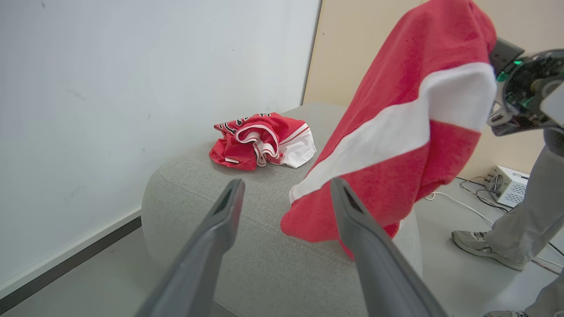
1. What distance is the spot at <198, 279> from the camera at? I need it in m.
0.061 m
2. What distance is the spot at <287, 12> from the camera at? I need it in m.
1.056 m
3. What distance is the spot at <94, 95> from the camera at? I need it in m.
0.462 m
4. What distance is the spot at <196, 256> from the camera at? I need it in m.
0.065 m
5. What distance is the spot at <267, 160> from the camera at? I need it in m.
0.448 m
